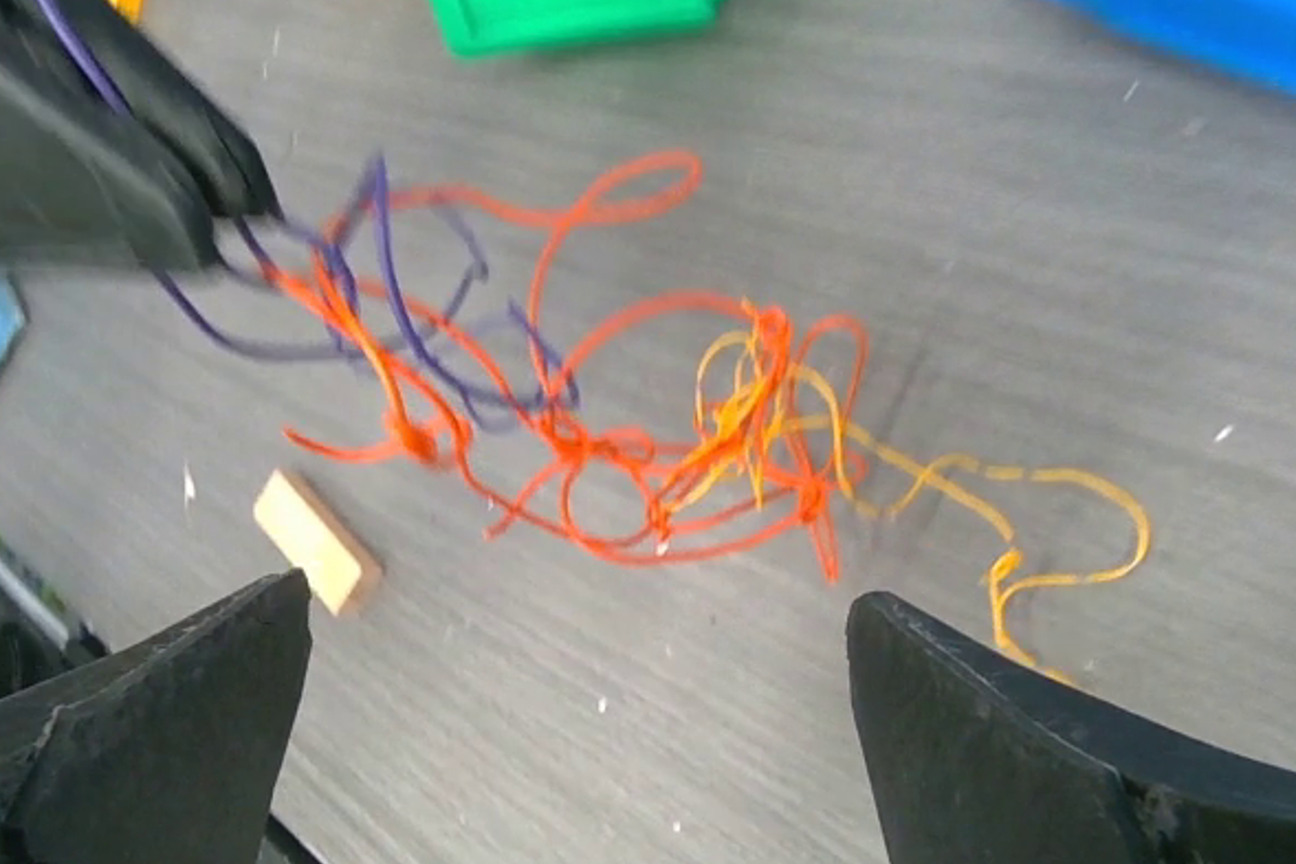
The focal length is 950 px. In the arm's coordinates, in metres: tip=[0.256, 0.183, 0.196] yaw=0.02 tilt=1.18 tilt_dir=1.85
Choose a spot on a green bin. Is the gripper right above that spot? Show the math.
Green bin: at (603, 7)
Going straight down, the gripper lands at: (880, 658)
Offset right in the picture ≈ -0.074 m
Offset up in the picture ≈ 0.237 m
Picture right, in the arm's axes = (cos(yaw), sin(yaw)) = (cos(0.02), sin(0.02)) = (1.000, 0.020)
Picture up, in the arm's axes = (-sin(yaw), cos(yaw)) = (-0.020, 1.000)
Move = offset right · picture right + offset up · picture up = -0.074 · (1.000, 0.020) + 0.237 · (-0.020, 1.000) = (-0.079, 0.236) m
Target = tip + move = (0.256, 0.183) + (-0.079, 0.236) = (0.177, 0.419) m
Length of the move = √((-0.079)² + 0.236²) = 0.249 m
Lined up (within 0.02 m)? 0.249 ≥ 0.02, so no
